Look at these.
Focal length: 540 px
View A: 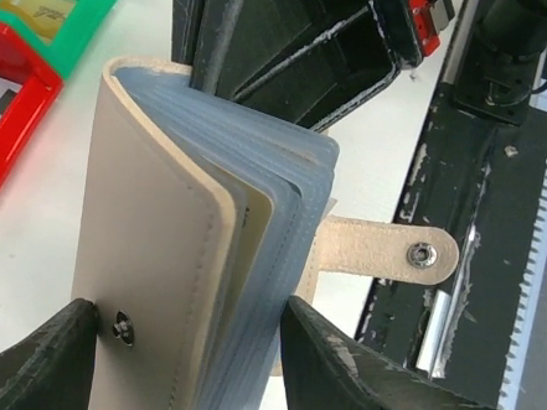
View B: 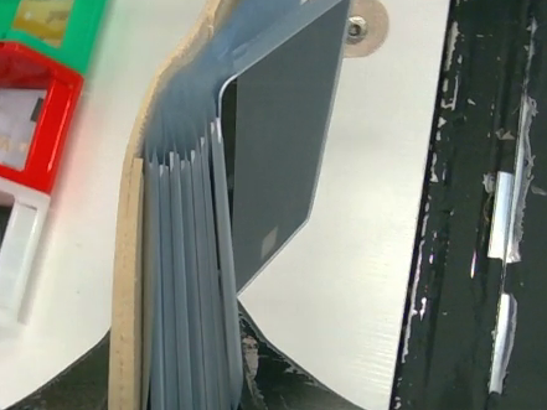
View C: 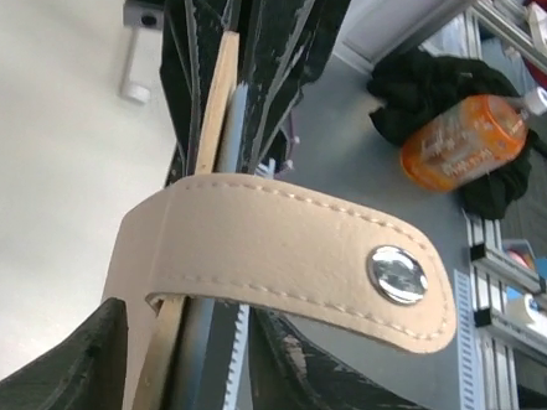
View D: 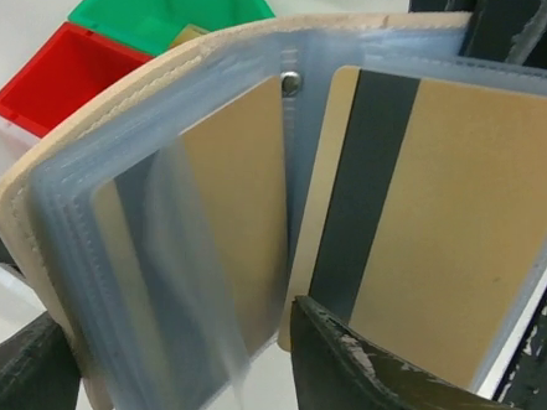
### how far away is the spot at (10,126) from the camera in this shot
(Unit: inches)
17.9 in

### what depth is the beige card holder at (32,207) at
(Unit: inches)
3.8 in

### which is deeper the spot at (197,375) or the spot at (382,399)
the spot at (197,375)

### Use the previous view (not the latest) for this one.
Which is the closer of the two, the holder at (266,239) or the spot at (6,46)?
the holder at (266,239)

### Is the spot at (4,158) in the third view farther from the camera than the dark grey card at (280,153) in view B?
yes

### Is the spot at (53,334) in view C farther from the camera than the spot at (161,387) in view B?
yes

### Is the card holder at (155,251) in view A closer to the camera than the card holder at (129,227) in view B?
no

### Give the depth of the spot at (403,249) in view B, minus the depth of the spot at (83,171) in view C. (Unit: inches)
-3.4 in

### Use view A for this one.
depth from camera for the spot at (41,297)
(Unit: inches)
15.9 in

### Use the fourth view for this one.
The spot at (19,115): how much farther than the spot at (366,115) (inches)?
13.3 in

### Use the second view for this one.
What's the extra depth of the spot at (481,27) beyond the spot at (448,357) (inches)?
3.3 in

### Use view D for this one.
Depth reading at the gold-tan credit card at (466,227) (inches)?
5.0 in

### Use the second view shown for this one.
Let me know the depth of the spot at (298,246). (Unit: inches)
17.5 in

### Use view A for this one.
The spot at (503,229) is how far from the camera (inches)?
19.6 in

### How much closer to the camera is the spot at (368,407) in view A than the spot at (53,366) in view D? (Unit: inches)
1.0 in

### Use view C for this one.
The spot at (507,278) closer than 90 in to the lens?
yes

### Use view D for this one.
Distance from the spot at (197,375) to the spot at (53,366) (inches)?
1.7 in

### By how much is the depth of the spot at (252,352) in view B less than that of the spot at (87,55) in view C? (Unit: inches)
19.3 in

